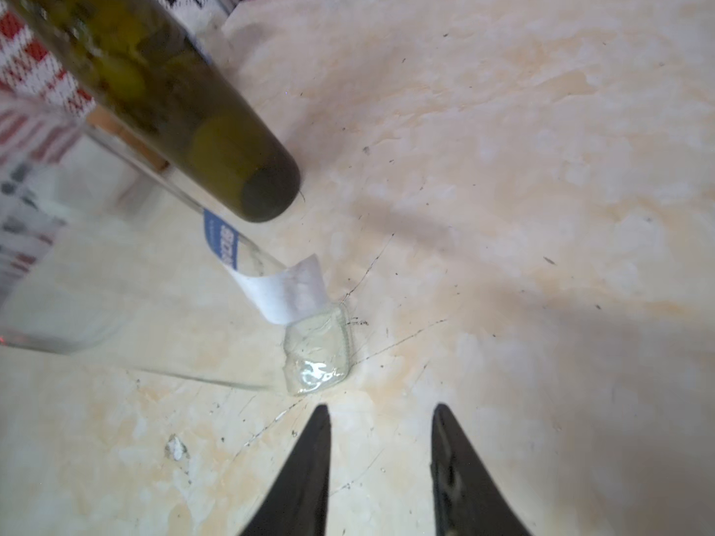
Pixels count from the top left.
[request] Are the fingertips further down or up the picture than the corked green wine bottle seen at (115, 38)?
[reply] down
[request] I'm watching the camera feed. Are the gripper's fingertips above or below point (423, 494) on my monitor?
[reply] above
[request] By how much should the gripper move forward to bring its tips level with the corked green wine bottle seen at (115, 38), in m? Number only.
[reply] 0.155
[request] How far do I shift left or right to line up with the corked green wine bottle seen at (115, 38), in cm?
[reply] left 15.1
